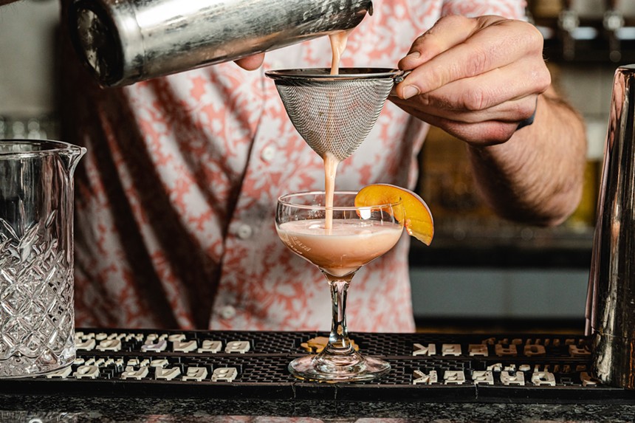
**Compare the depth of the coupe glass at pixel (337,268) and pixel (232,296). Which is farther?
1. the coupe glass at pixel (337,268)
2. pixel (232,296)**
2.

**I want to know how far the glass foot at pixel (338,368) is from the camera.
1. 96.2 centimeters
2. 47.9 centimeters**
1.

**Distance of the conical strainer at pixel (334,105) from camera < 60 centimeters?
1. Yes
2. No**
2.

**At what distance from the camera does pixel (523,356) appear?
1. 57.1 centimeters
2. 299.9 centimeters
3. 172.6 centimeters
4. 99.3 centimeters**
4.

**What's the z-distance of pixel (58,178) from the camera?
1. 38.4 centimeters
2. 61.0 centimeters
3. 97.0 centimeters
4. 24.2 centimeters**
3.

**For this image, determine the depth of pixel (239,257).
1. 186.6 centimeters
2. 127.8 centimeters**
2.

